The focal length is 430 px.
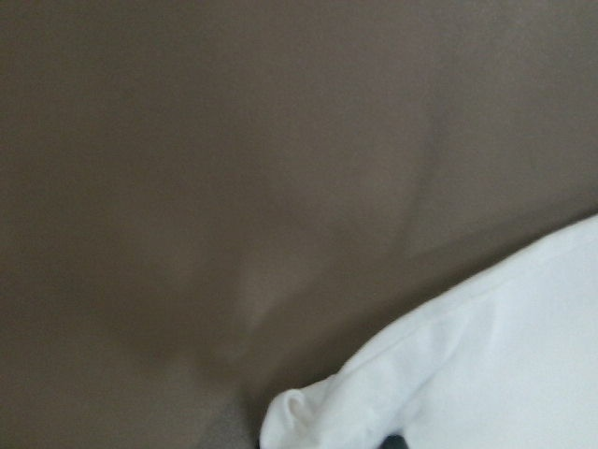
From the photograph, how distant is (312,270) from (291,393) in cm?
6.3

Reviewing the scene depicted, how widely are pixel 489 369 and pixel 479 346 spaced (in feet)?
0.035

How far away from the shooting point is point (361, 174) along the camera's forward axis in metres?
0.147

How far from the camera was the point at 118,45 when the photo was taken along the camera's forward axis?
130 millimetres

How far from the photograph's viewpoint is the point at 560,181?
158 millimetres

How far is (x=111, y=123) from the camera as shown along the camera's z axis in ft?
0.438

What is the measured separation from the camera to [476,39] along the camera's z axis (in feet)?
0.478

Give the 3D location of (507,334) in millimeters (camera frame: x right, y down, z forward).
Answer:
(73, 38, 153)

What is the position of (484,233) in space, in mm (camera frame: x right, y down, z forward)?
(67, 2, 157)

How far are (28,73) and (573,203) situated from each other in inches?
7.40

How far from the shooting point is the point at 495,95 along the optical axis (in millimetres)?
150

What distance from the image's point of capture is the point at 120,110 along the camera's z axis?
0.133m

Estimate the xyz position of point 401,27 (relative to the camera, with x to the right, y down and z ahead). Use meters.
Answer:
(0.033, -0.065, 0.141)

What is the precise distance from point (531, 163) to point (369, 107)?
0.063 m

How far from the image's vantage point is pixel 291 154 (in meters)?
0.143

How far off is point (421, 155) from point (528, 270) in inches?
2.15

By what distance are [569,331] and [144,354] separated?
0.152m

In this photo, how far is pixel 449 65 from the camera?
146 millimetres
